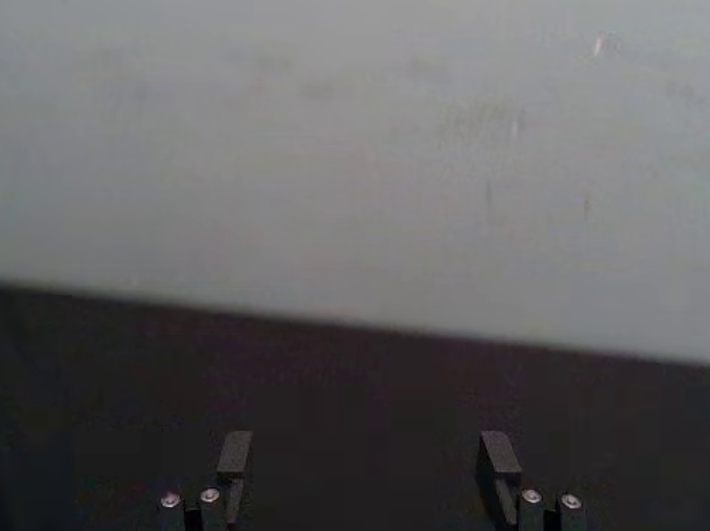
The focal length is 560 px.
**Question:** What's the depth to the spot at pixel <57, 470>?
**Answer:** 28.2 centimetres

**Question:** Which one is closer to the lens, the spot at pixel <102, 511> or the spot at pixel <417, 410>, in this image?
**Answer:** the spot at pixel <102, 511>

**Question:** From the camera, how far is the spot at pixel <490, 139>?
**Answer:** 34.2 centimetres

